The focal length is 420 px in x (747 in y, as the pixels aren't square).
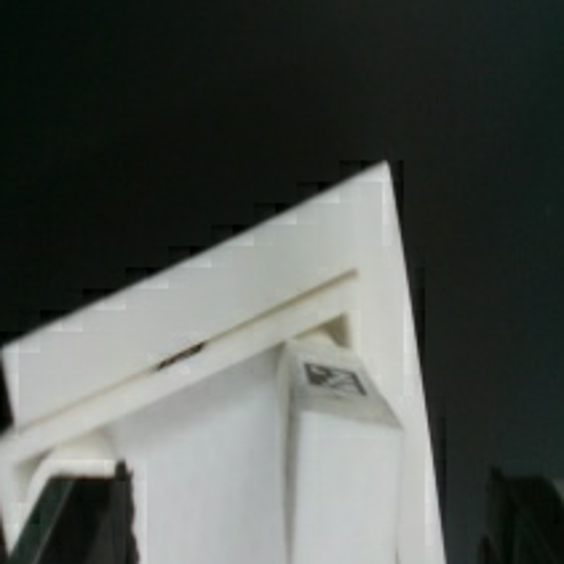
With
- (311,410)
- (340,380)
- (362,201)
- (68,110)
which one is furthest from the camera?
(68,110)

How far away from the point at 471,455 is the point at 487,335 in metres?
0.04

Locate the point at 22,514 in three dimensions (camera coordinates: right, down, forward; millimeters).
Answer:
(-112, 57, 182)

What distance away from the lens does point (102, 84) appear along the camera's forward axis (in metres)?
0.20

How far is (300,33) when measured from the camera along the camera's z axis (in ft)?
0.66

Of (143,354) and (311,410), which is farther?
(143,354)

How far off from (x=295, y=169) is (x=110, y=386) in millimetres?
100

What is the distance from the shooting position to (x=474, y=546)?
21.8 centimetres

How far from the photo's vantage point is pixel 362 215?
177 millimetres

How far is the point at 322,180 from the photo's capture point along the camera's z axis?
8.04 inches

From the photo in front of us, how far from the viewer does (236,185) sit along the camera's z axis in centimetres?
20.3

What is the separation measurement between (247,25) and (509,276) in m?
0.14

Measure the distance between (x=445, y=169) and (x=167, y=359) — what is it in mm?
140

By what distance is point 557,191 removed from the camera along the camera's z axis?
209mm

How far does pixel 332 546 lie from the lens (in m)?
0.12

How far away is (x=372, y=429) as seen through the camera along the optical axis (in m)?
0.12

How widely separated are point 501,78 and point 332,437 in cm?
14.7

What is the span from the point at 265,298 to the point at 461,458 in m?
0.11

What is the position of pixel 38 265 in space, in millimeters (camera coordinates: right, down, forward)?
(-116, -4, 202)

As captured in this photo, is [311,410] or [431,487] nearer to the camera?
[311,410]

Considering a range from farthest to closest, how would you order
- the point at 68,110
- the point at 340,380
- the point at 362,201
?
the point at 68,110 → the point at 362,201 → the point at 340,380

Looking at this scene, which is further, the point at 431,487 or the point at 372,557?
the point at 431,487

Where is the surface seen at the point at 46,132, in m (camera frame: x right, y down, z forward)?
(-0.110, -0.039, 0.198)
